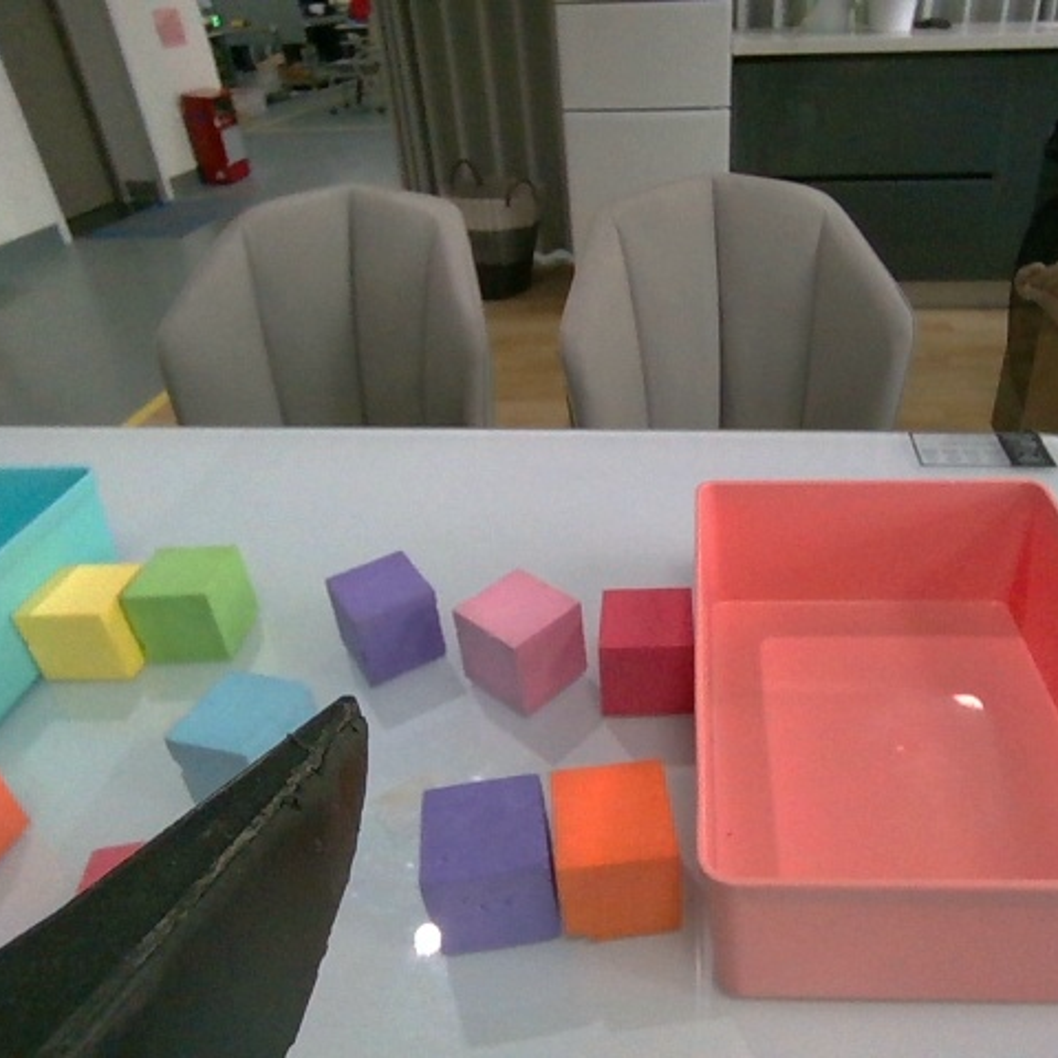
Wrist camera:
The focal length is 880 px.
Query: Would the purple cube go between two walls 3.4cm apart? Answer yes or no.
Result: no
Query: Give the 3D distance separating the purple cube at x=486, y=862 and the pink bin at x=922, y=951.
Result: approximately 20cm
